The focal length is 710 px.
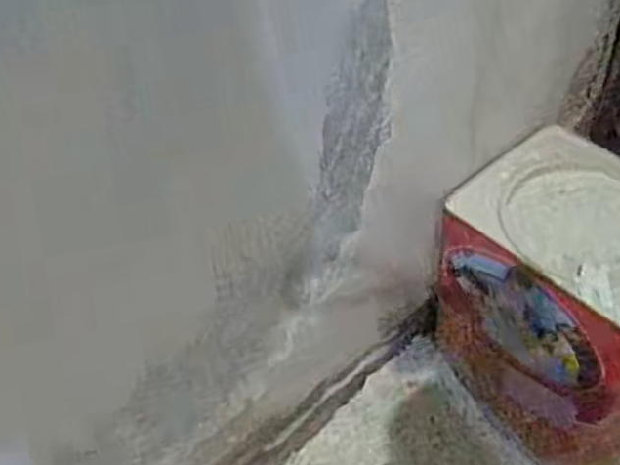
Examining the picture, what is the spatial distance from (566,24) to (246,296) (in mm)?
307

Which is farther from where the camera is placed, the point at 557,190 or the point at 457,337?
the point at 457,337

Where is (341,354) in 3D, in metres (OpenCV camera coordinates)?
(0.025, 0.097, 0.579)

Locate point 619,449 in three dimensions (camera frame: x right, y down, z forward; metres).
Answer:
(0.247, 0.173, 0.582)

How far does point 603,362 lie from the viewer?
0.462 metres

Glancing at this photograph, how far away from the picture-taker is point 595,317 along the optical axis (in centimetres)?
45.1

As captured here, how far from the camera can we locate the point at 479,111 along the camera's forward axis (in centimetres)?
49.9

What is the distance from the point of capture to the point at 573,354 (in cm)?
48.2

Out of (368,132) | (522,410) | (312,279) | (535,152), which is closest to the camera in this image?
(368,132)

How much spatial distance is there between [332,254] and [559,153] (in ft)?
0.671

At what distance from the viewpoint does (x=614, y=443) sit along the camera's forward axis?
1.916 feet

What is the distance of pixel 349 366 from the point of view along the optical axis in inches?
23.41

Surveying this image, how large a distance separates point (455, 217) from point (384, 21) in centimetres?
18.4

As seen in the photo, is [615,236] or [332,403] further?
[332,403]

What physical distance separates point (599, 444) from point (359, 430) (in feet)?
0.637

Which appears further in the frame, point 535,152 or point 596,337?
point 535,152

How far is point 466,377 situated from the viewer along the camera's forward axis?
62.3cm

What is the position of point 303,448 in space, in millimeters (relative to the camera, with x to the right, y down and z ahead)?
(-6, 183, 622)

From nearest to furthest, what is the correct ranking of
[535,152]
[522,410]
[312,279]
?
1. [312,279]
2. [535,152]
3. [522,410]

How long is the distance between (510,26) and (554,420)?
1.067 ft

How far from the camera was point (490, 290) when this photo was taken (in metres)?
0.522

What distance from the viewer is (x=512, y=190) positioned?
1.734ft

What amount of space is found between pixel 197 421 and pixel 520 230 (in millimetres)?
256
